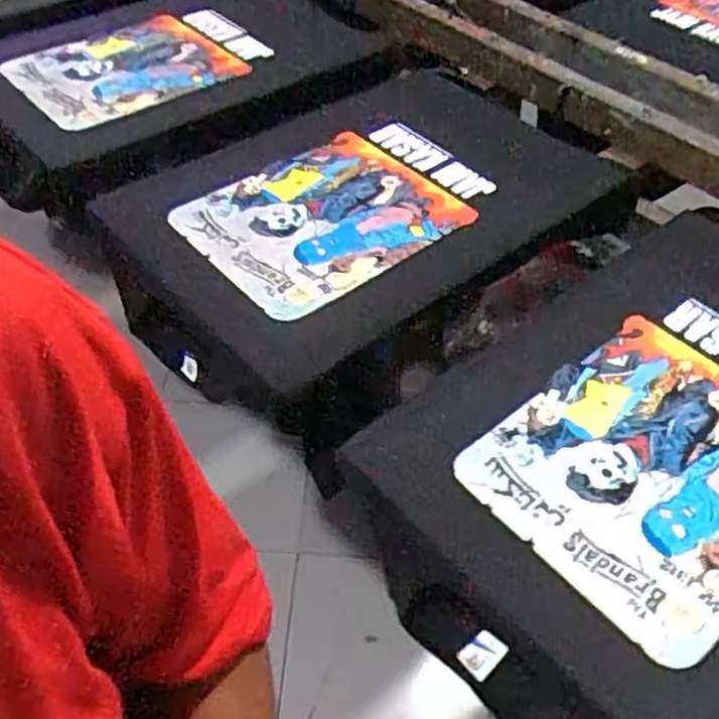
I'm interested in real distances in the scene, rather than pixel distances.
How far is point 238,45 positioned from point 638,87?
635 millimetres

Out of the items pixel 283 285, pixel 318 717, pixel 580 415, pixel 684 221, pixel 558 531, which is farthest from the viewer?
pixel 318 717

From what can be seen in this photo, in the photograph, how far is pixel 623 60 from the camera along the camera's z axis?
1119mm

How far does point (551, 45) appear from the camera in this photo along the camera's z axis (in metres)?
1.198

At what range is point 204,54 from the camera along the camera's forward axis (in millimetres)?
1144

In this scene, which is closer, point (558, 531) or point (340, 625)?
point (558, 531)

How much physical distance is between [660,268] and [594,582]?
598 millimetres

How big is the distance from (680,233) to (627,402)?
402 millimetres

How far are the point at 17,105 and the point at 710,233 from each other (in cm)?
98.3

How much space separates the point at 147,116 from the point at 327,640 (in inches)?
39.16

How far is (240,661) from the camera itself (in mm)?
378

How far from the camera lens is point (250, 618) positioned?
377 mm

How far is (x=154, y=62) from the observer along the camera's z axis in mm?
1123

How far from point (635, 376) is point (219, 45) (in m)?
0.862

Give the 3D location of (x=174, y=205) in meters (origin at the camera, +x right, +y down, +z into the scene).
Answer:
(-0.232, -0.193, 0.918)

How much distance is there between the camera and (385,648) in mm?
1416

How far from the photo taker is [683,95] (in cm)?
105.5

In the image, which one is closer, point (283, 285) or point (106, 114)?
point (283, 285)

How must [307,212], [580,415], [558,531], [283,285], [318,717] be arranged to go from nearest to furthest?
[558,531] < [580,415] < [283,285] < [307,212] < [318,717]

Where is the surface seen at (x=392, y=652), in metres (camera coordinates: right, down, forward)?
(0.063, 0.566, 1.413)

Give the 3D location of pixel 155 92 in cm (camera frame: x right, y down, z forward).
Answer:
(-30.2, -39.6, 108.0)

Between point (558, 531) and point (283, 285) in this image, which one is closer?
point (558, 531)

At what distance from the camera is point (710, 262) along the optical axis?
39.73 inches
